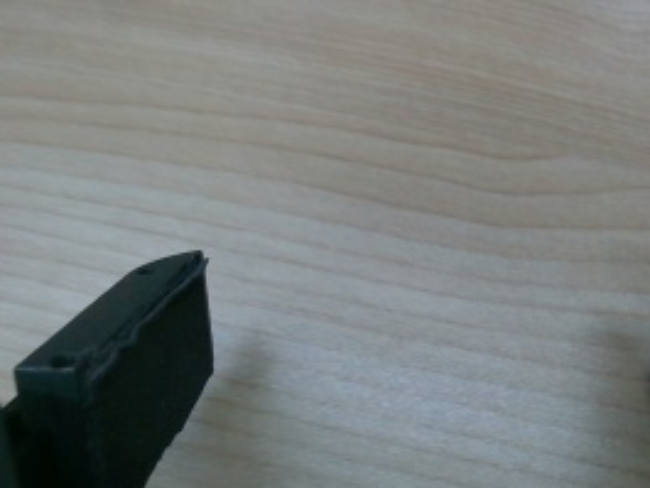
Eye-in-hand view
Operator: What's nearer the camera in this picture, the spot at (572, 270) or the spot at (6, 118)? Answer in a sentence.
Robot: The spot at (572, 270) is in front.
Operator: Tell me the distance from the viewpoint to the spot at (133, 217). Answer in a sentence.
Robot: It's roughly 0.131 metres from the lens.
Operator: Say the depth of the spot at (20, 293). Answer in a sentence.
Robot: It's about 0.124 metres away.
